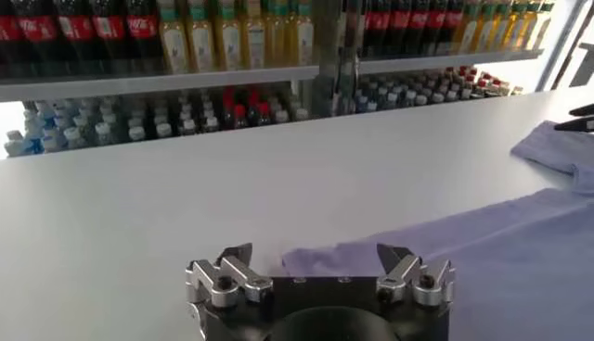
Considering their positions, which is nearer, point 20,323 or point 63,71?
point 20,323

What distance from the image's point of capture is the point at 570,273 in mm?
233

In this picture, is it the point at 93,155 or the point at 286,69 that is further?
the point at 286,69

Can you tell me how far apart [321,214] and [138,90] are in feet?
2.37

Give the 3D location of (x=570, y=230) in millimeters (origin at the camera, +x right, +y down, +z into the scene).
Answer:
(246, 49, 273)

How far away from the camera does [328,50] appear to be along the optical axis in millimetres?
876

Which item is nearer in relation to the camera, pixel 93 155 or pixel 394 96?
pixel 93 155

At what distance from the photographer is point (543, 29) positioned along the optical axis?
3.814 ft

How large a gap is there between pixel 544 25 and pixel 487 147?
1159mm

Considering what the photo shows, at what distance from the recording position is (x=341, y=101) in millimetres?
912

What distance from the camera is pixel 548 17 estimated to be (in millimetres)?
1141

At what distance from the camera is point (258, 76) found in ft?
2.87

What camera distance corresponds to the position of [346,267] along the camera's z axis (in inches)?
9.90

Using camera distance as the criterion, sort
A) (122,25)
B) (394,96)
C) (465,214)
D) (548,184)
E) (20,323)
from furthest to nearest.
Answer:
1. (394,96)
2. (122,25)
3. (548,184)
4. (465,214)
5. (20,323)

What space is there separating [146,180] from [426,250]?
272 mm

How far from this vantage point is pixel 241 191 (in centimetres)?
30.2

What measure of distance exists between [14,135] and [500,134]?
1118mm

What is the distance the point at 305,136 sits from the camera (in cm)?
39.9

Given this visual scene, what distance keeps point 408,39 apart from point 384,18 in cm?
12.8

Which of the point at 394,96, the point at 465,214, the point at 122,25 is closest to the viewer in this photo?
the point at 465,214

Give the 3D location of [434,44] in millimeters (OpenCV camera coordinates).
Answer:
(474, -453, 1047)

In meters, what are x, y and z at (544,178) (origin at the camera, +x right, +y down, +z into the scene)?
(0.280, 0.003, 0.344)

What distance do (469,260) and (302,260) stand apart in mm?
132
